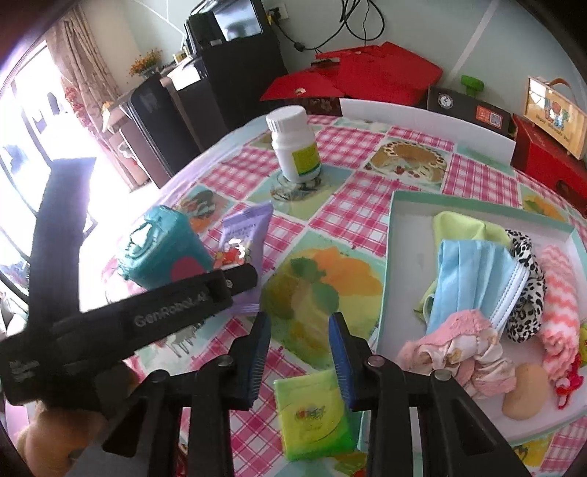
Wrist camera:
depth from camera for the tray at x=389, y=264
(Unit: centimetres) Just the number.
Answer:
18.0
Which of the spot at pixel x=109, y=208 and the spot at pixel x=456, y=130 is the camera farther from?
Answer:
spot at pixel x=109, y=208
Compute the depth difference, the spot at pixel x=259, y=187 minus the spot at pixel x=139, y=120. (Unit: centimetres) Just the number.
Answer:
-14.5
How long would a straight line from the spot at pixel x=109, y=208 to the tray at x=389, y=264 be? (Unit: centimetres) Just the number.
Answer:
255.6
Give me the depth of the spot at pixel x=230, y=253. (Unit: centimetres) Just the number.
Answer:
19.0
